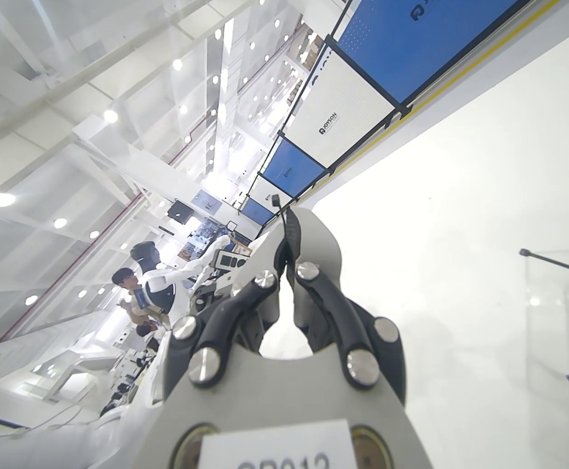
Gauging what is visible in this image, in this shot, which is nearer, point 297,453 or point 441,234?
point 297,453

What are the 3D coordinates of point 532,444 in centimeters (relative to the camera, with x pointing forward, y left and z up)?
(12.3, -15.8, -13.3)

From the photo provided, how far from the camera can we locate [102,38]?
2.741 meters

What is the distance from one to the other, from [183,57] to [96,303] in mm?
5635

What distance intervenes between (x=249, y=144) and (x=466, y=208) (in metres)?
6.169

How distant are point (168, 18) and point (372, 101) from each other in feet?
11.378

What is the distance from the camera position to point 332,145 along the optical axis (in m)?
2.848

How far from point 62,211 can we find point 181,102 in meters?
2.832

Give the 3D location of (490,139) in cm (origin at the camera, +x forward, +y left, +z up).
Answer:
(26.5, -30.1, 13.8)

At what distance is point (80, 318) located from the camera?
5.008 m

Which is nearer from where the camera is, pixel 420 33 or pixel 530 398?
pixel 530 398

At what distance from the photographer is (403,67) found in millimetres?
1734

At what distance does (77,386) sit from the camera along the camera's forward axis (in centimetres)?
405.2

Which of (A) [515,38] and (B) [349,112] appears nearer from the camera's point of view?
(A) [515,38]

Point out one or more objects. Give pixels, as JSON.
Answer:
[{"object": "zip tie", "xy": [276, 200]}]

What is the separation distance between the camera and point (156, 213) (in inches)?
194.38

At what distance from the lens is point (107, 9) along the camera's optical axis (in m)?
2.586

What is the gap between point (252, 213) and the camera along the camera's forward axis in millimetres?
4802
